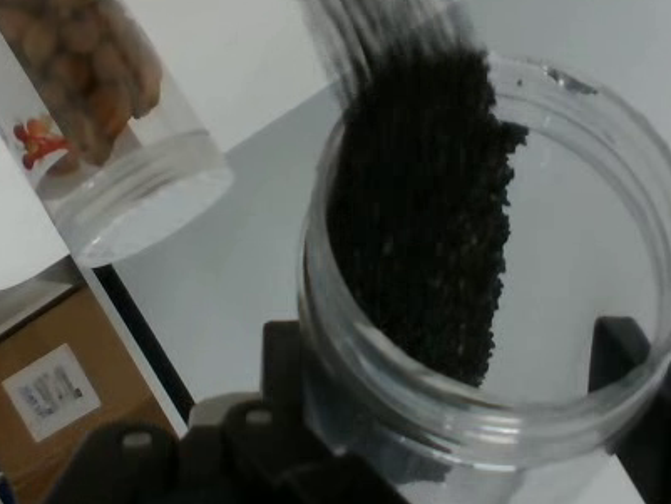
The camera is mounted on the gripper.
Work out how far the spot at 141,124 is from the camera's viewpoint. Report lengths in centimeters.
Roughly 33.8 cm
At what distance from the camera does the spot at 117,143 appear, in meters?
Roughly 0.334 m
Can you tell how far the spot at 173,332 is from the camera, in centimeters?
Roughly 114.2 cm
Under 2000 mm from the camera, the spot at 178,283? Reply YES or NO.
YES
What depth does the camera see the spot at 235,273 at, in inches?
Roughly 44.5 in
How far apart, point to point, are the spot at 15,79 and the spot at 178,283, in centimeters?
Roughly 81.5 cm
